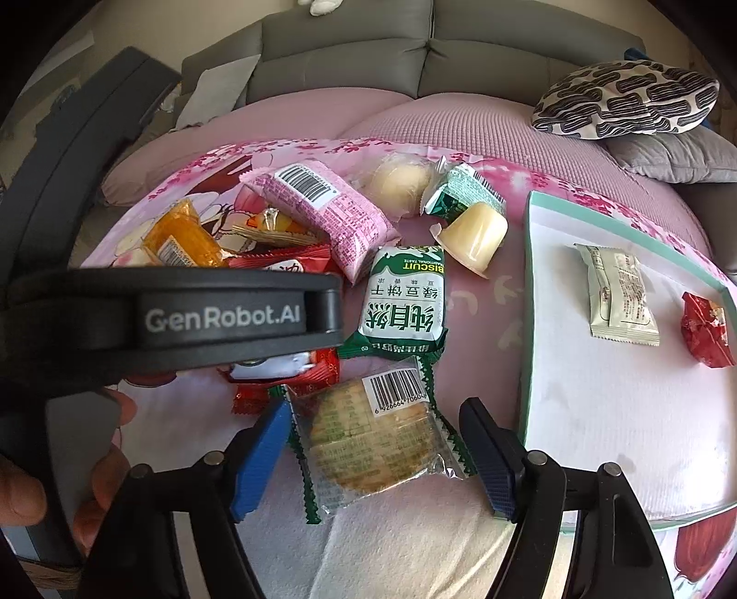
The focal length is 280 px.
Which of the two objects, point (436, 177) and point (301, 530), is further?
point (436, 177)

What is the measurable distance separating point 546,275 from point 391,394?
0.462ft

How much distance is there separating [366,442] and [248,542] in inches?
3.18

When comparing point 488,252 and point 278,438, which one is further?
point 488,252

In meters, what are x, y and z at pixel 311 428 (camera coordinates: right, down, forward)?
(-0.026, 0.043, 0.111)

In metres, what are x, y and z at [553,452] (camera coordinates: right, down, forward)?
(0.087, 0.061, 0.107)

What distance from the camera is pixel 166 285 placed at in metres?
0.041

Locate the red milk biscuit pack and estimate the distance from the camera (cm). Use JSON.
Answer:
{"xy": [295, 364], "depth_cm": 12.0}

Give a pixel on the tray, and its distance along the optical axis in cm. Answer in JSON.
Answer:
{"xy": [530, 322], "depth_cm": 12.9}

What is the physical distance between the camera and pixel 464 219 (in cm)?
15.7

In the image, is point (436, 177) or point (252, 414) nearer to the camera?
point (252, 414)

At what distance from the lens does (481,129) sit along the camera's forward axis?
34.1 centimetres

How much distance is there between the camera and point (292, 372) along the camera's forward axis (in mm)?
121

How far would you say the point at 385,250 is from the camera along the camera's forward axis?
160 mm

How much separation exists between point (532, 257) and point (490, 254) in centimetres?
2.7

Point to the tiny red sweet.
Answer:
(707, 329)

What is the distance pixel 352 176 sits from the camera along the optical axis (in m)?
0.266

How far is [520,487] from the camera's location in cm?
6.3

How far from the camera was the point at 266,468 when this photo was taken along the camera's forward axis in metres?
0.080

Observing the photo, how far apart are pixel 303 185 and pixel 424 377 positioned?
12.8 cm
